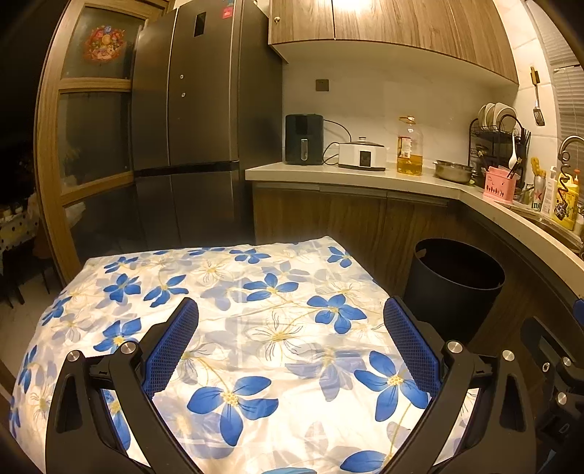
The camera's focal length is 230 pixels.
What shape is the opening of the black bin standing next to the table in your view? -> Round
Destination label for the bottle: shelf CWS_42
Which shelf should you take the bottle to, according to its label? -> The bottle should go to shelf CWS_42.
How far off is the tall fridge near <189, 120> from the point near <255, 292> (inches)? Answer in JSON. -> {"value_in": 33.6}
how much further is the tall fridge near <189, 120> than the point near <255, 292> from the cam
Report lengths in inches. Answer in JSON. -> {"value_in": 17.3}
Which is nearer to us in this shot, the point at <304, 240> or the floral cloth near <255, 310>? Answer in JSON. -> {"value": "floral cloth near <255, 310>"}
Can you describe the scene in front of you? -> I'm in a kitchen, facing a table covered with a white cloth printed with blue flowers. Behind it are a tall dark fridge and a counter holding small appliances, a bottle of amber liquid and a dish rack, with wooden cabinets above. Black gripper parts with blue textured pads are visible at the bottom of my view.
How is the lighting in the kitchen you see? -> Bright and clear
